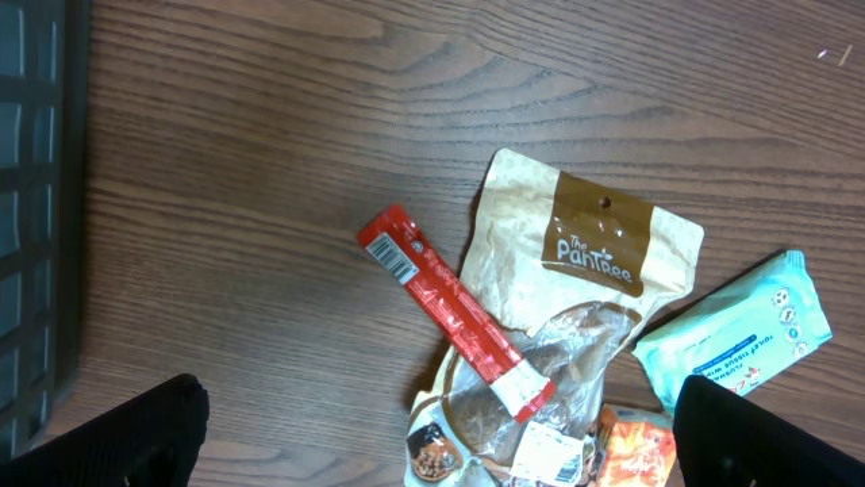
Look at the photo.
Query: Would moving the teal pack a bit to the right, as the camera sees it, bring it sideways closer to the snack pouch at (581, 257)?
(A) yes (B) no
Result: (B) no
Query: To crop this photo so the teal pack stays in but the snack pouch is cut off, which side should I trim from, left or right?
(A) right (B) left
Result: (B) left
